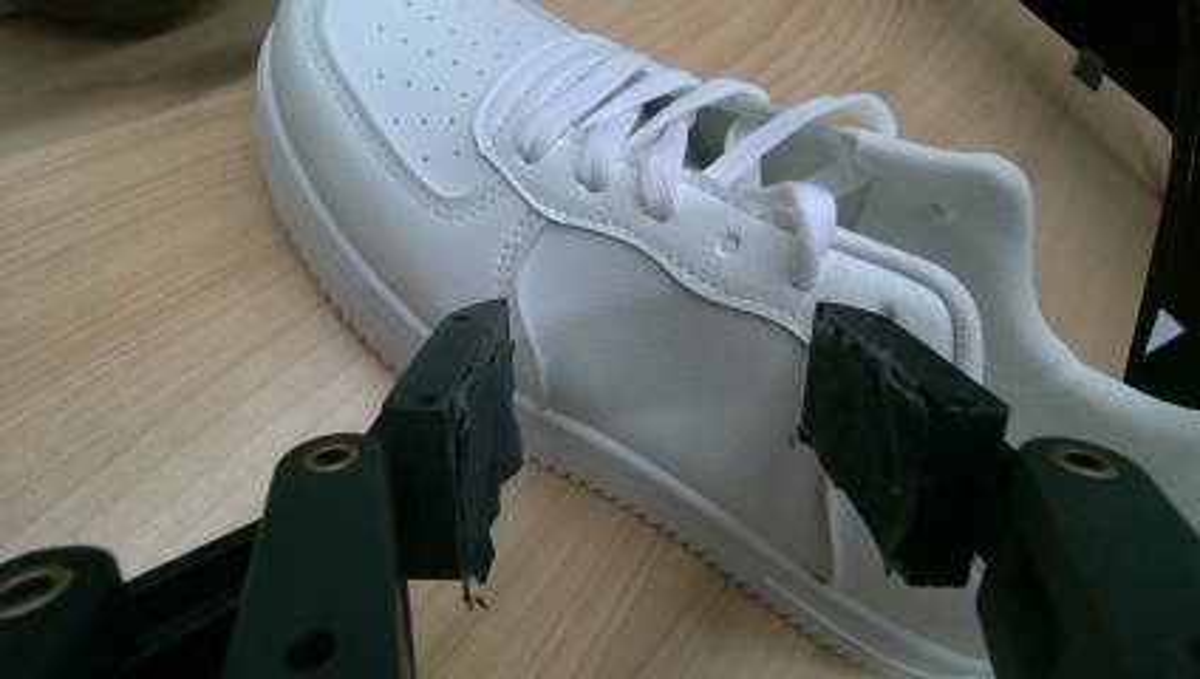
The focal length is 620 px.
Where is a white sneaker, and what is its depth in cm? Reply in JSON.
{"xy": [502, 162], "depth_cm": 13.8}
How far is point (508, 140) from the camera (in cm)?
13.9
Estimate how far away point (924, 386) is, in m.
0.075
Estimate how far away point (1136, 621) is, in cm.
4.9
